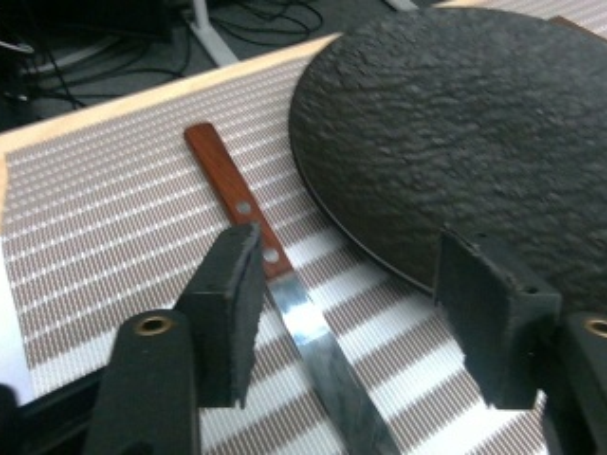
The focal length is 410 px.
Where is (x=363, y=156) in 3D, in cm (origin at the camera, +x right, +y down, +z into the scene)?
(2.8, -3.3, 19.3)

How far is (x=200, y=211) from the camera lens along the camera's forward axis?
18.9 cm

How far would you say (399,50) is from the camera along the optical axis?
236mm

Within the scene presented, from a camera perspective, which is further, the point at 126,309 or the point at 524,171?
the point at 524,171

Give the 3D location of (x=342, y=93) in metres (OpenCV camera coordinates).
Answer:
(0.020, -0.069, 0.213)

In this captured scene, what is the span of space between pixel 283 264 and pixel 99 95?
1.264 metres

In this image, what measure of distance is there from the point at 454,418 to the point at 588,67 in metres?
0.211

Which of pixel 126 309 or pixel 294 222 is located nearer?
pixel 126 309

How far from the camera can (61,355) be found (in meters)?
0.152

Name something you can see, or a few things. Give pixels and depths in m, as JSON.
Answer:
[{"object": "knife", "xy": [293, 304], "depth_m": 0.164}]

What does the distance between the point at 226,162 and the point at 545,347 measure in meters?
0.159

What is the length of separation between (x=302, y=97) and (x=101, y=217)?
0.356 ft

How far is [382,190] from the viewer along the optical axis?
18.1cm

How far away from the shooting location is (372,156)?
194mm

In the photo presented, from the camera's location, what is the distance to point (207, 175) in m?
0.197

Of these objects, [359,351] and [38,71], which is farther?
[38,71]

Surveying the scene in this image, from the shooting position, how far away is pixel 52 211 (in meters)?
0.189

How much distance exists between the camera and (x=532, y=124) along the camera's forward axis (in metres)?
0.214
